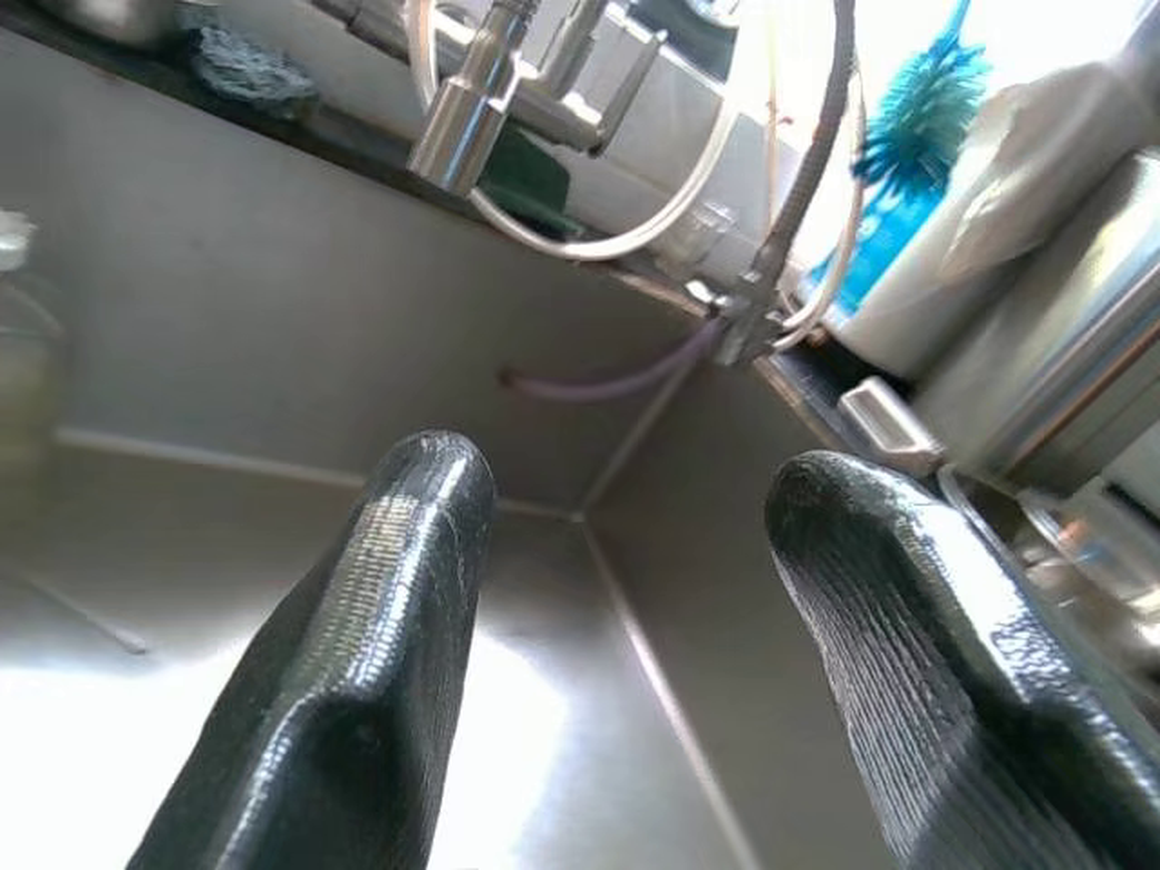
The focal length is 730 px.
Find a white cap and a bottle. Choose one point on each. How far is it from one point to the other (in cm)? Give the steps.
White cap: pixel (19, 231), depth ≈ 29.9 cm
Bottle: pixel (29, 327), depth ≈ 32.2 cm
Gap in the image plane ≈ 3.8 cm
Depth gap = 32.2 − 29.9 = 2.3 cm
Distance = √(gap in the image plane² + depth gap²) = √(3.8² + 2.3²) = 4.4 cm
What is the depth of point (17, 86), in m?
0.318
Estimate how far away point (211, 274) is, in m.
0.405
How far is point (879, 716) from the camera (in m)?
0.072
